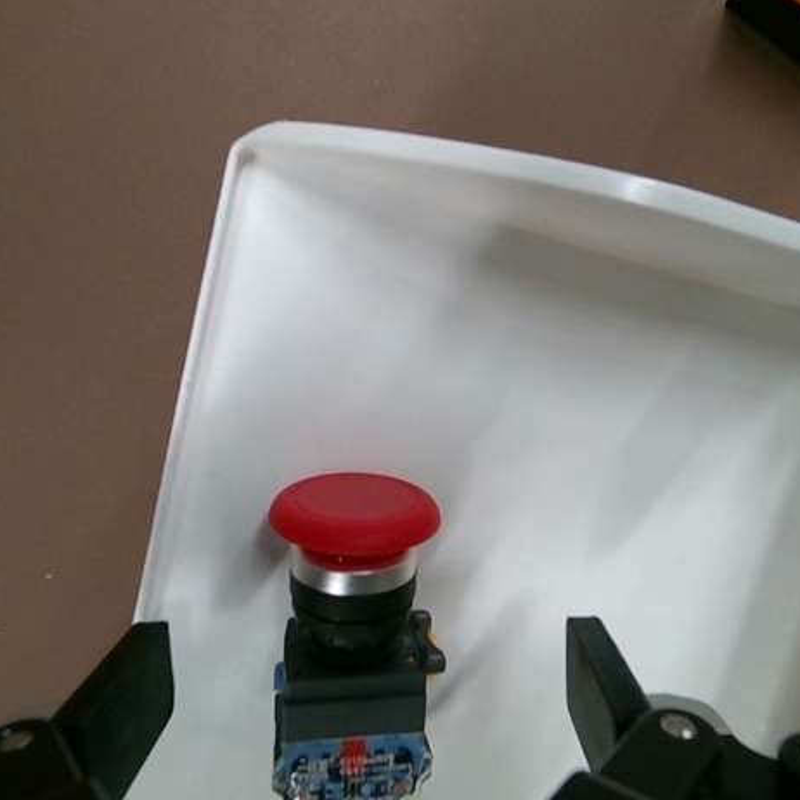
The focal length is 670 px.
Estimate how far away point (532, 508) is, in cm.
17.9
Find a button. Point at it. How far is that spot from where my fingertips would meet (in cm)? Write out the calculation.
Where the fingertips would meet: at (368, 631), depth ≈ 16.4 cm
Button: at (354, 520), depth ≈ 14.4 cm
Forward = object depth - fingertip depth = 14.4 - 16.4 = -2.0 cm
Right of the fingertips ≈ -0.2 cm
Down from the fingertips ≈ -3.1 cm
Distance = √(forward² + right² + down²) = √((-2.0)² + (-0.2)² + (-3.1)²) = 3.7 cm
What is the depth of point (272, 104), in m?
0.292
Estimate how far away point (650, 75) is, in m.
0.314
